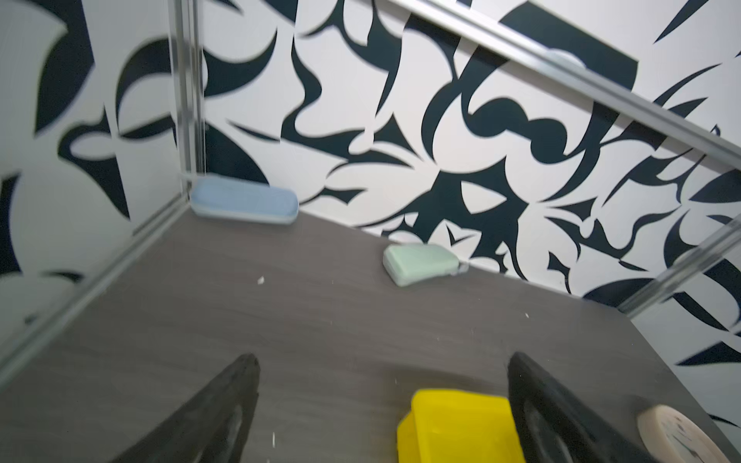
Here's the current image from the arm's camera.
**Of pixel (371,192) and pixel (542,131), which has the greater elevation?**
pixel (542,131)

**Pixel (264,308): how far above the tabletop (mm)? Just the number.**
0

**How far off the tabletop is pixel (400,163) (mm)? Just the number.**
165

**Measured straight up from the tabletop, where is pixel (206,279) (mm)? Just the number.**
0

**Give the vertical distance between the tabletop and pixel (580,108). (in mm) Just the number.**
377

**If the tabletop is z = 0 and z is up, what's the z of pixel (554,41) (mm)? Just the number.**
441

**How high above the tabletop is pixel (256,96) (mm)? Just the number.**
184

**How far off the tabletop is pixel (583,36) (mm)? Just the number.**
463

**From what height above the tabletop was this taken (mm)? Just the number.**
347

